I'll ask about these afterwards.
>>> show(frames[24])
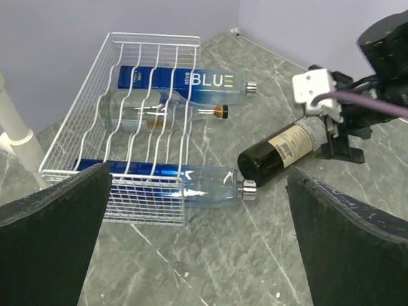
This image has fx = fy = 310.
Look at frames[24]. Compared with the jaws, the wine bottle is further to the right in the image.
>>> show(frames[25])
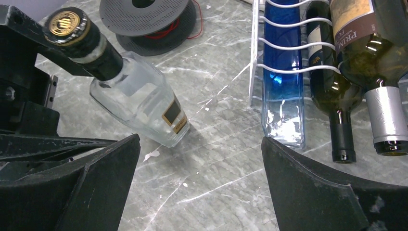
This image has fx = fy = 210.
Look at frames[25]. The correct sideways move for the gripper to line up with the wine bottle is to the right.
